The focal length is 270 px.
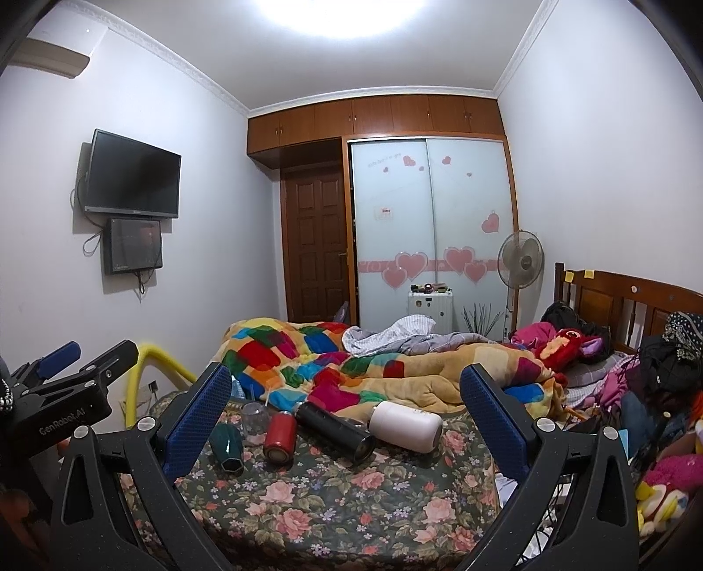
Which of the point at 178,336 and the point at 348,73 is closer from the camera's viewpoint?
the point at 178,336

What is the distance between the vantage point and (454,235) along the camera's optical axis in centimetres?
210.4

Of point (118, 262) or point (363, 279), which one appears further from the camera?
point (363, 279)

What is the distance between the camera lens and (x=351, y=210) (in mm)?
2228

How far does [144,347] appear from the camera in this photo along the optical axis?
1.170 metres

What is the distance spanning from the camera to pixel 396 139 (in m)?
2.069

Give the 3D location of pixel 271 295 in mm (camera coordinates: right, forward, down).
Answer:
(-790, 2954, 58)

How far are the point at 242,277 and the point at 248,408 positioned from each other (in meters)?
1.996

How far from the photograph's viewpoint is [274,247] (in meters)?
3.038

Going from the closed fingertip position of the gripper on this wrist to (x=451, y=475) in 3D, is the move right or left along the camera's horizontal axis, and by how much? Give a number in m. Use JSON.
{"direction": "right", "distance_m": 0.190}

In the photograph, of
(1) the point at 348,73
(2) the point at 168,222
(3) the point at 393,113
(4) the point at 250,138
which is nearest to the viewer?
(2) the point at 168,222

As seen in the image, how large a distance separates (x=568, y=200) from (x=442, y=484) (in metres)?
1.633

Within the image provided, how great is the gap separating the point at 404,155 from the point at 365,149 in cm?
34.4

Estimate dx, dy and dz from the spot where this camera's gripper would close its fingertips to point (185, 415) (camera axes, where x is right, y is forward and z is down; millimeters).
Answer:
(-55, -54, 6)

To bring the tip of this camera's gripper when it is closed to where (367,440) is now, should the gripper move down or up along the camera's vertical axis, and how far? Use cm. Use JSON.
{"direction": "down", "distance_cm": 23.7}

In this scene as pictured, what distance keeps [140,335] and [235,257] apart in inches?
47.11

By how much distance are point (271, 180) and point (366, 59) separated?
178.9cm

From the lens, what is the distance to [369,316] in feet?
7.741

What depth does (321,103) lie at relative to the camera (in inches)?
83.40

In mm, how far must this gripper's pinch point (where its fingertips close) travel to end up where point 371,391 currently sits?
776

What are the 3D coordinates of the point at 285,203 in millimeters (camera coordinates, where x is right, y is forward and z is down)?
(-653, 2956, -1000)

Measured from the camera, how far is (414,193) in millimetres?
2130

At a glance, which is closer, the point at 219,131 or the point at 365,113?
the point at 219,131

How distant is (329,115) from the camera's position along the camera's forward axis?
2123mm

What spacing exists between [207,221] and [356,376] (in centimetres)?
161.0

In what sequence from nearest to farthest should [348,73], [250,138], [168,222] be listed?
[168,222], [348,73], [250,138]

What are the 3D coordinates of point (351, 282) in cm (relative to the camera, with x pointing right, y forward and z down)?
(7.4, 230.6, -7.1)
